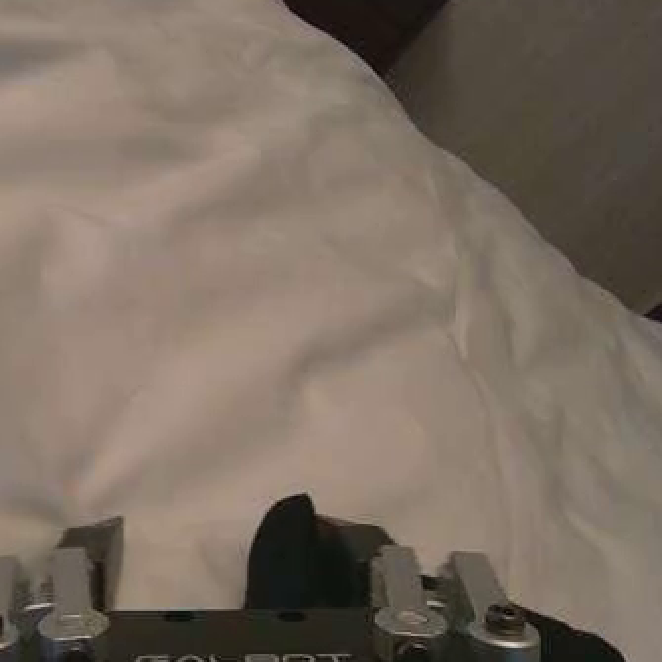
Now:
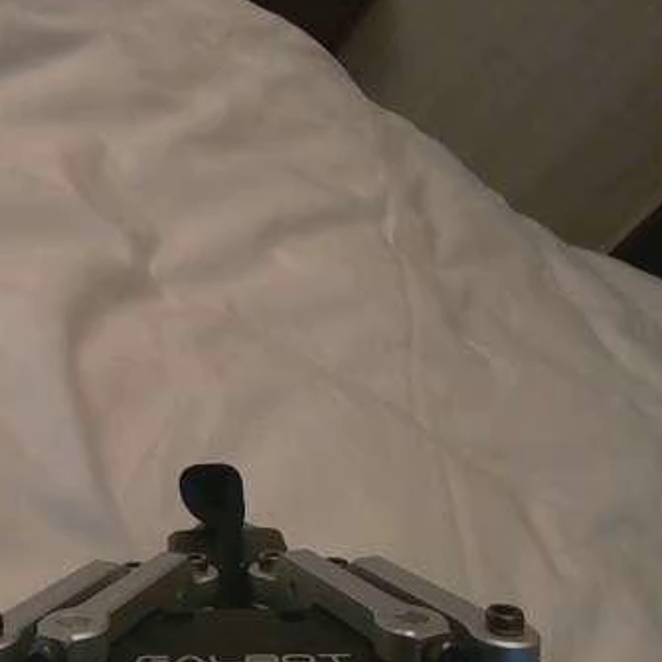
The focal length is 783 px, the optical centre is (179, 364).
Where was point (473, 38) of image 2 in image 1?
[529, 70]
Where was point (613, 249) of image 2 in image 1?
out of view
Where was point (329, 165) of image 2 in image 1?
[385, 236]
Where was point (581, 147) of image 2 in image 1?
[636, 193]
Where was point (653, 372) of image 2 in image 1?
out of view
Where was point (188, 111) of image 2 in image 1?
[202, 162]
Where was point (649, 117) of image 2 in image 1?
out of view
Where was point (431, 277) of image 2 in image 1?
[518, 407]
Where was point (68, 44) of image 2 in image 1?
[33, 60]
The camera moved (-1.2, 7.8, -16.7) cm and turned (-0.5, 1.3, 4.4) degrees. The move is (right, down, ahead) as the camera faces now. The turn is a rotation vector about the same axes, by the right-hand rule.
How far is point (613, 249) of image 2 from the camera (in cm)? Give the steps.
In image 1: out of view, so can't triangulate
Depth by eye ~ 339.4 cm
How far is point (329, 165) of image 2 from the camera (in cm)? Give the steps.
In image 1: (385, 236)
Lens distortion: small
With the camera's turn undone = (385, 236) rotated by (0.5, -1.3, -4.4) degrees = (356, 215)
Parallax in y = 215 - 165 = 50 px
Pixels from centre = 215 - 364 = -149 px
Depth = (focal length * move down - pixels from centre * move ahead) / parallax = (783 * 7.8 - (-149) * (-16.7)) / 50 = (6107.4 - 2488.3) / 50 = 3619.1 / 50 = 72.4 cm
